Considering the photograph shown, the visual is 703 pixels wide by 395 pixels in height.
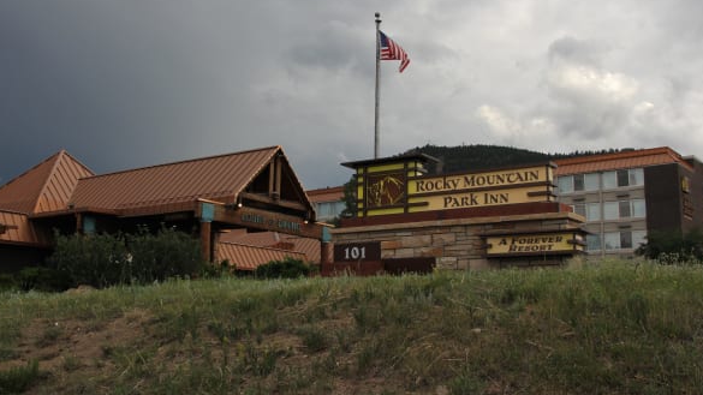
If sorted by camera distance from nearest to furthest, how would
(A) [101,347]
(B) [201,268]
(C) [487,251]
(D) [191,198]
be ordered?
(A) [101,347]
(C) [487,251]
(B) [201,268]
(D) [191,198]

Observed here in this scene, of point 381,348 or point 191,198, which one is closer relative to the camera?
point 381,348

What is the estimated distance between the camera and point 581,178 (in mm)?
72457

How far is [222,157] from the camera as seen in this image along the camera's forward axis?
29587 millimetres

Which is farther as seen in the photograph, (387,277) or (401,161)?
(401,161)

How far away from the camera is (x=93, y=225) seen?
27.6 metres

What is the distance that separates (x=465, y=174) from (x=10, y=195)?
70.8 ft

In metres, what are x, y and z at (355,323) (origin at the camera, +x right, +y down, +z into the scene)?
(0.04, 1.51, 9.71)

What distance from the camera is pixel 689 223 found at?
69.6 m

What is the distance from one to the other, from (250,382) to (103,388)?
1802mm

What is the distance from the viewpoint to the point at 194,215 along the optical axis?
27.3m

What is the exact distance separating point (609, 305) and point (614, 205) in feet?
214

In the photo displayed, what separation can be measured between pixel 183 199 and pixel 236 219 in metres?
2.14

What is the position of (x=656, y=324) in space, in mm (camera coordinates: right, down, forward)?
(3052, 1273, 8185)

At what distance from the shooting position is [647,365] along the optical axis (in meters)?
7.47

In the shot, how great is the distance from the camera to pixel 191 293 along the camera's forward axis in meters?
12.6

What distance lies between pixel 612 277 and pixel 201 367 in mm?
5259

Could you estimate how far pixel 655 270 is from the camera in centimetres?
1106

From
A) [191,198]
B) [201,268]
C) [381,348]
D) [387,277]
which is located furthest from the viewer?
[191,198]

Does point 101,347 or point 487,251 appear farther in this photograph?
point 487,251

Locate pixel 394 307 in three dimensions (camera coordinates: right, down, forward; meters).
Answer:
(0.52, 1.34, 9.81)

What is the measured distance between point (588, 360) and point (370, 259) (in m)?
10.1

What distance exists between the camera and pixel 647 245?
185 ft
